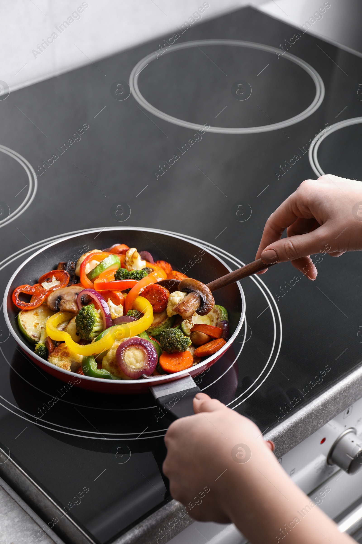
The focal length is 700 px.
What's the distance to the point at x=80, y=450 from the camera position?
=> ~59.6 centimetres
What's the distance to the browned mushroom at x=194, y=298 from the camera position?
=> ~67.1 centimetres
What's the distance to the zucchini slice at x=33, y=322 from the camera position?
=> ~67.1 centimetres
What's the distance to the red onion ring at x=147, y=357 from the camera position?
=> ~62.6 centimetres
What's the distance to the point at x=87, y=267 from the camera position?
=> ~72.3 centimetres
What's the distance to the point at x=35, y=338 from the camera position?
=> ~65.6 centimetres
